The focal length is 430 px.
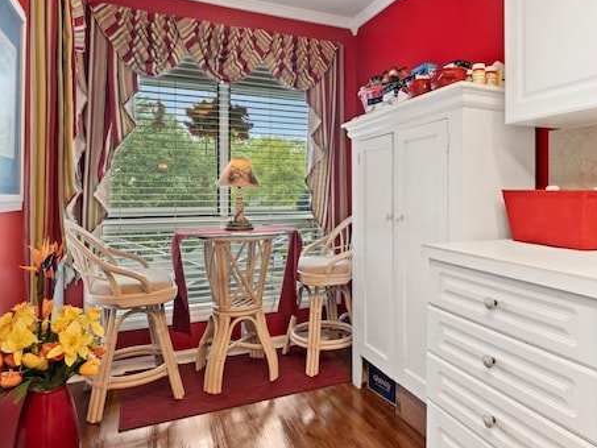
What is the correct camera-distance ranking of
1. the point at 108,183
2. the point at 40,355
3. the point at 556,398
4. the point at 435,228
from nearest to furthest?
the point at 556,398 < the point at 40,355 < the point at 435,228 < the point at 108,183

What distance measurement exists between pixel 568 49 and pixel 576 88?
138 millimetres

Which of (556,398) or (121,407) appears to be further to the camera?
(121,407)

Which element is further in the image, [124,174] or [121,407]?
[124,174]

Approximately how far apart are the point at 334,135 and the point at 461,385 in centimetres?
231

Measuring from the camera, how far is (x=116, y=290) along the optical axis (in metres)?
2.34

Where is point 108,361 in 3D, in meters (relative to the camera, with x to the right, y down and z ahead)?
(-0.98, 0.71, 2.39)

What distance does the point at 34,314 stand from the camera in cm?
147

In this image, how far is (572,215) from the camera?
55.6 inches

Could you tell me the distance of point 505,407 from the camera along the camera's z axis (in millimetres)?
1245

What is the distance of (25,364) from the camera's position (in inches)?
54.4

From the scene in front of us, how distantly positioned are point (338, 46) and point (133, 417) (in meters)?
2.83

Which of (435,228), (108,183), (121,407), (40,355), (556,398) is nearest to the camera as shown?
(556,398)

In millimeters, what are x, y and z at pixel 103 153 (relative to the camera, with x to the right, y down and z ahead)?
(-1213, -447, 2817)

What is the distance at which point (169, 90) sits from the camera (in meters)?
3.04

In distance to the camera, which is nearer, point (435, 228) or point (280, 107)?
point (435, 228)

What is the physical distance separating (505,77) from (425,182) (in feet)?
1.82

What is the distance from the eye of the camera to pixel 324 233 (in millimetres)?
3383

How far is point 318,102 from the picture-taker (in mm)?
3297

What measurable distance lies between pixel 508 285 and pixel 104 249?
84.9 inches

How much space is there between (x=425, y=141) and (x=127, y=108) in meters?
1.96

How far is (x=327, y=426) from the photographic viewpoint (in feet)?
7.10

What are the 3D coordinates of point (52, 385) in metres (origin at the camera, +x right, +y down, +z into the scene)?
(-0.78, 0.51, 1.48)
